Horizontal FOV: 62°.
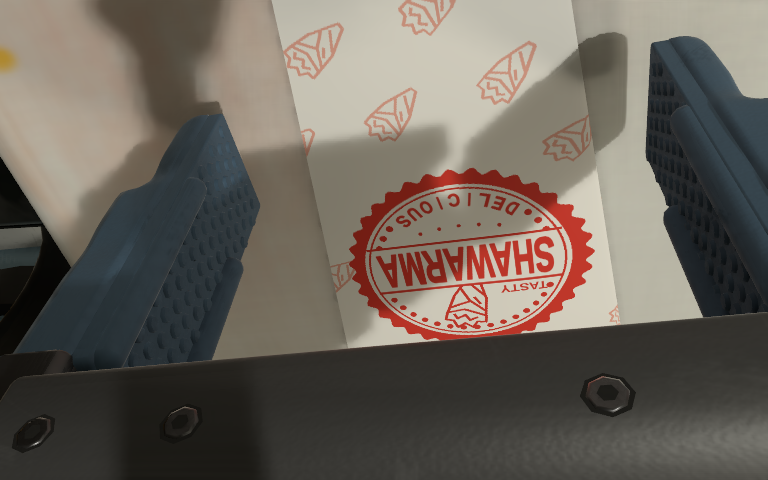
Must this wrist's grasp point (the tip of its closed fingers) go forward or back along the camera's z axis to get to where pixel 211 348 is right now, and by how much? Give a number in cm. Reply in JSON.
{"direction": "back", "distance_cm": 2.5}

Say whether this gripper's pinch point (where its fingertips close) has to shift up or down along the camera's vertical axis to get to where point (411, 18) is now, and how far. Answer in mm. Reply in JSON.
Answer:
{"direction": "up", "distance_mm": 28}

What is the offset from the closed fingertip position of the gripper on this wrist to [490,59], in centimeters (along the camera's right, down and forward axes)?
(1.5, -2.0, 0.9)

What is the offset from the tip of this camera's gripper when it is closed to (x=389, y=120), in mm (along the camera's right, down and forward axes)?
(-10, -7, 22)

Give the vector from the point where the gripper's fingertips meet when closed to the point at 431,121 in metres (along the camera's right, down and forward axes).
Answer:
(0.001, -0.007, 0.021)

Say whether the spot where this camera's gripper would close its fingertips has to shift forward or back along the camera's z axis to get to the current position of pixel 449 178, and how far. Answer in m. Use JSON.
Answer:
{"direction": "forward", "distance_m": 0.033}

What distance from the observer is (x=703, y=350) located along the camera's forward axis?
0.06 m

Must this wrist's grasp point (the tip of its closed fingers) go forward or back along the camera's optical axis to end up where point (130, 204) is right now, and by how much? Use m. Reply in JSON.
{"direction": "back", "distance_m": 0.026}

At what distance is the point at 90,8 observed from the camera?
161mm

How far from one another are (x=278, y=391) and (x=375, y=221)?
130 millimetres

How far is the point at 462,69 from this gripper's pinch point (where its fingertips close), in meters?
0.02

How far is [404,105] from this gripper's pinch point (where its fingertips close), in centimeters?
2.2

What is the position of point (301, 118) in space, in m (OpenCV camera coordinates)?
(-0.022, -0.033, 0.175)

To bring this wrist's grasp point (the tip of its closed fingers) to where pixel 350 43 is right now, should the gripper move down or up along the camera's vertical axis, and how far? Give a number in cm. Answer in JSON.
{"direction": "up", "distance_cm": 2.4}

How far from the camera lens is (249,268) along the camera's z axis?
0.21m

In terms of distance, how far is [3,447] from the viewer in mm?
71

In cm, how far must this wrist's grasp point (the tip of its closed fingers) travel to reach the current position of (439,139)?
2.5

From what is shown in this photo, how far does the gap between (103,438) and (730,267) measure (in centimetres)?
9.0

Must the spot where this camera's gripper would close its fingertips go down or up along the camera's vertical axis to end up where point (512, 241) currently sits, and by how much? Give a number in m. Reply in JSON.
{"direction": "down", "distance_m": 0.026}
